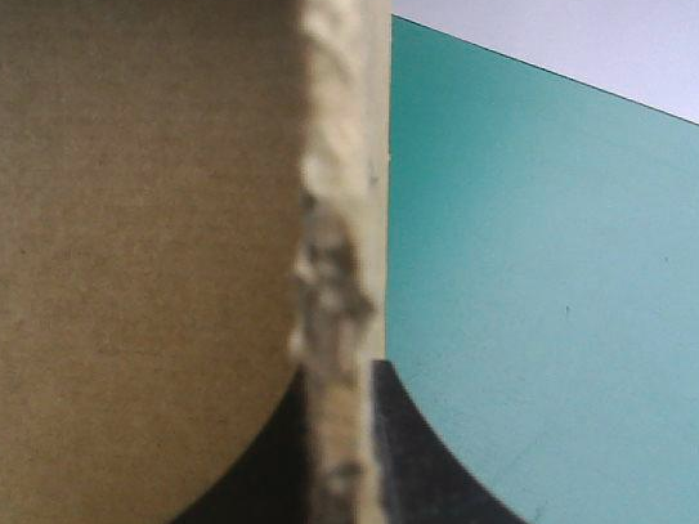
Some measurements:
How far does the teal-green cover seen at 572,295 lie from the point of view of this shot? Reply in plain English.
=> About 49.1 cm from the camera.
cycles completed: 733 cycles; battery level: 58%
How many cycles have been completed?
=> 733 cycles have been completed.
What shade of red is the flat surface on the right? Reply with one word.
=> Teal
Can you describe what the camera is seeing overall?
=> A brown cardboard surface fills the left side, ending in a pale, rough edge that runs down the middle of the view. To the right is a flat teal surface that fades to a lighter blue-green, with a pale area in the top right corner. Dark shapes come up from the bottom on both sides of the rough edge.
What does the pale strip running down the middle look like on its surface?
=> It looks rough and uneven, with darker blotches along it.
